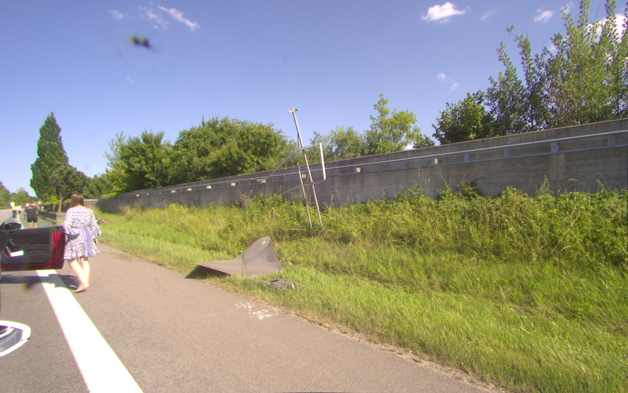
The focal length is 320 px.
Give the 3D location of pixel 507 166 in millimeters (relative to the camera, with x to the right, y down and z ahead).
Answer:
(4317, -766, 7194)

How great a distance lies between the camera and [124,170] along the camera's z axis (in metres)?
33.3

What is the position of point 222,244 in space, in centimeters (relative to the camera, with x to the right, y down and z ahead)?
(-324, 142, 1129)

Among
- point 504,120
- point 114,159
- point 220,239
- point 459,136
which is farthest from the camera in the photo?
point 114,159

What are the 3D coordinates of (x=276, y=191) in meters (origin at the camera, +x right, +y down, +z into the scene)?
(-1.57, -0.44, 13.26)

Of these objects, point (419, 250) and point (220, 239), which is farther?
point (220, 239)

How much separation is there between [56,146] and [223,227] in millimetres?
51955

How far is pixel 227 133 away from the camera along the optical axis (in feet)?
70.5

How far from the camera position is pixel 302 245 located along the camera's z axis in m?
9.16

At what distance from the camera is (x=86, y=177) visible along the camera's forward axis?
42.5m

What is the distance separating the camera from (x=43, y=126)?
4919 centimetres

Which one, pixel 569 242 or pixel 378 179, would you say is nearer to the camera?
pixel 569 242

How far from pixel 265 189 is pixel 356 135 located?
4.50 metres

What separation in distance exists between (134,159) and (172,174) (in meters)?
4.70

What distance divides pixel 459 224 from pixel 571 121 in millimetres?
3535

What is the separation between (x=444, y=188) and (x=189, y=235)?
10403 mm

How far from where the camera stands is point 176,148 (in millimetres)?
20352

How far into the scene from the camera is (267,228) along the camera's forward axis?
1125 cm

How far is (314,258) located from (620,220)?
233 inches

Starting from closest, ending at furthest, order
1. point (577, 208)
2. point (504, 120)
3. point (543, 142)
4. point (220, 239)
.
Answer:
point (577, 208)
point (543, 142)
point (504, 120)
point (220, 239)

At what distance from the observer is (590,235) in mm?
5302

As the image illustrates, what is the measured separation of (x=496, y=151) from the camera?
7.35 m

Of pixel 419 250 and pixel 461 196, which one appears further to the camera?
pixel 461 196
